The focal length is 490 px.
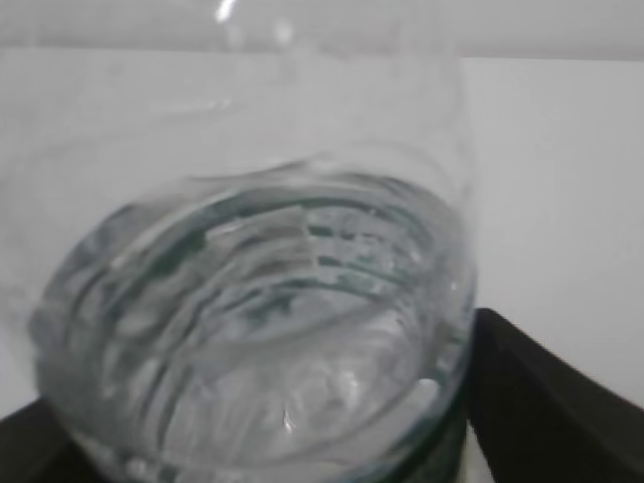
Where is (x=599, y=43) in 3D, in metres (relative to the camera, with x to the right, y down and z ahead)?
(0.187, -0.122, 0.339)

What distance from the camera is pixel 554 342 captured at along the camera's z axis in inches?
6.15

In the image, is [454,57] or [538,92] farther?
[454,57]

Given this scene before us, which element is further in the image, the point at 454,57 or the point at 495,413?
the point at 454,57

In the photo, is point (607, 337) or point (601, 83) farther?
point (601, 83)

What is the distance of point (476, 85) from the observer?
310 mm

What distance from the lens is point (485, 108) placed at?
28.5 centimetres

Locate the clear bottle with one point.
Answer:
[263, 322]

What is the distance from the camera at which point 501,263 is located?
0.19m

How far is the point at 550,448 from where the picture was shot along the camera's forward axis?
0.260ft

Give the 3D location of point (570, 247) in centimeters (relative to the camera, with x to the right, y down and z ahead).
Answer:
(9.3, 0.9, 18.8)

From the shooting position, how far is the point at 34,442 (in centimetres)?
6.8

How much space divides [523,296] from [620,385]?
0.04m

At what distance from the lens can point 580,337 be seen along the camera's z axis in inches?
6.15

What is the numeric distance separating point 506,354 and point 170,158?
242mm

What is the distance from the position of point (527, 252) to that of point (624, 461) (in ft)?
0.44

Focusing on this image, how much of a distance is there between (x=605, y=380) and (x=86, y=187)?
26.2 centimetres

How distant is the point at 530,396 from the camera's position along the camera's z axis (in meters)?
0.09
